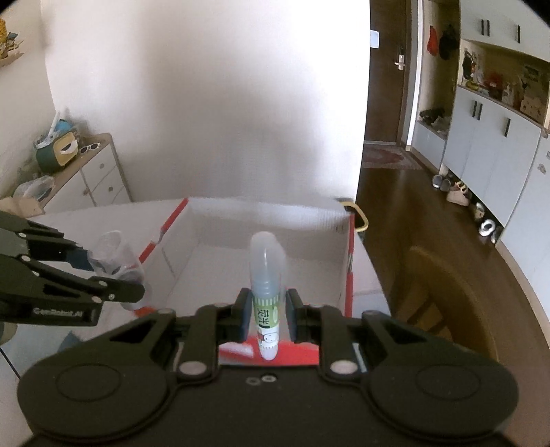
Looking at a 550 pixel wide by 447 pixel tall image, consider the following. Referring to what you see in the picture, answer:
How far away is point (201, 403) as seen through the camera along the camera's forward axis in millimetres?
44

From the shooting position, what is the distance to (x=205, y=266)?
0.44m

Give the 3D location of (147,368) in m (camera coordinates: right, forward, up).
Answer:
(-0.030, 0.052, -0.033)

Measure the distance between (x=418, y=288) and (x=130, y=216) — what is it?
2.198 ft

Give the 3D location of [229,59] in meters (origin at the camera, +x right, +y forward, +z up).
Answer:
(-0.166, 0.893, 0.741)

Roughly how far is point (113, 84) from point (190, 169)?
2.020ft

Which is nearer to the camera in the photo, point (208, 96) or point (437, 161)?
point (208, 96)

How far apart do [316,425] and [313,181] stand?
132.4 centimetres

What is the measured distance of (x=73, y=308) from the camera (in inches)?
4.30

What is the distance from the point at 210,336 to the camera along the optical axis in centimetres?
7.3

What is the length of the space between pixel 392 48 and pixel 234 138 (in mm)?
2246

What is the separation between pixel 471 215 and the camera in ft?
5.42

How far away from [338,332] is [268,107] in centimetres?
114.2

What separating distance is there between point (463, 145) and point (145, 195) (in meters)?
2.42

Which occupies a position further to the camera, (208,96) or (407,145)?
(407,145)

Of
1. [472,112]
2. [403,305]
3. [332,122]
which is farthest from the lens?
[472,112]

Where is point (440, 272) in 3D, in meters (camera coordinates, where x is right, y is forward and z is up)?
(0.297, 0.369, -0.067)

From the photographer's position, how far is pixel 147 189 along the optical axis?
1.30m

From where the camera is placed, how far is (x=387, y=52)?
1.98 metres

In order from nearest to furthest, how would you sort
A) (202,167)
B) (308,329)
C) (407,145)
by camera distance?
(308,329) → (202,167) → (407,145)

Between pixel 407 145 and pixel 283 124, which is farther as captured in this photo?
pixel 407 145

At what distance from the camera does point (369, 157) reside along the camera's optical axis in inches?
93.84

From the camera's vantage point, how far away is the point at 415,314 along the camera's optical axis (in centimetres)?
44.7
